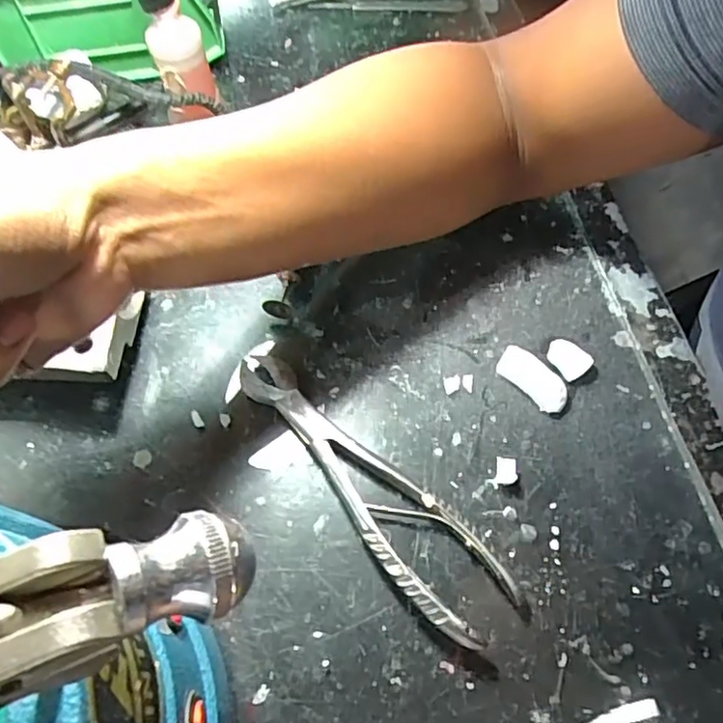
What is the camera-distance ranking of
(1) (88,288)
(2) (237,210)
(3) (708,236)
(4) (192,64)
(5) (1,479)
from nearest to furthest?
1. (1) (88,288)
2. (2) (237,210)
3. (5) (1,479)
4. (4) (192,64)
5. (3) (708,236)

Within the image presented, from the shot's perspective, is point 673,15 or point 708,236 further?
point 708,236

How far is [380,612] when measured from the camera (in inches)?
12.33

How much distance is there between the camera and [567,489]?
0.340 metres

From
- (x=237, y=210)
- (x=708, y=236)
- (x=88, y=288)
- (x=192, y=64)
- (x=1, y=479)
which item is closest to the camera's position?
(x=88, y=288)

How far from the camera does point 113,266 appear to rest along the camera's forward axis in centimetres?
24.9

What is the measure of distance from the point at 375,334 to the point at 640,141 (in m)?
0.179

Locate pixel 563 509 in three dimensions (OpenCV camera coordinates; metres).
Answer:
(0.109, 0.079, 0.334)

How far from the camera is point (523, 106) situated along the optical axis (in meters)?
0.341

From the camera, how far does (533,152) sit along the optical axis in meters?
0.351

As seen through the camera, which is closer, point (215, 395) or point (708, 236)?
point (215, 395)

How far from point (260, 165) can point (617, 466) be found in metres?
0.248

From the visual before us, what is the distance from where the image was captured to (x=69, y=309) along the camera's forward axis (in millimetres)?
247

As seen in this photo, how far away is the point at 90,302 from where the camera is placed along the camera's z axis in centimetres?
25.1

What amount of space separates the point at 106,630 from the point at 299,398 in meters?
0.236

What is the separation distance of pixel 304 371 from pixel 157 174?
0.500ft

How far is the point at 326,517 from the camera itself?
1.099 feet

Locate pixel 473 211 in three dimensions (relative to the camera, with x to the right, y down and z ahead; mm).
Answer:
(68, -91, 378)

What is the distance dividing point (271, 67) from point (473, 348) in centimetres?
29.9

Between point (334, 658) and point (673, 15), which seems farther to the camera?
point (334, 658)

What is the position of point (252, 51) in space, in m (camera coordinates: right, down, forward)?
(-0.090, -0.257, 0.513)

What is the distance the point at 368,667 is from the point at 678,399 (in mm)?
231

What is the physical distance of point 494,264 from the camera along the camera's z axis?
1.346 feet
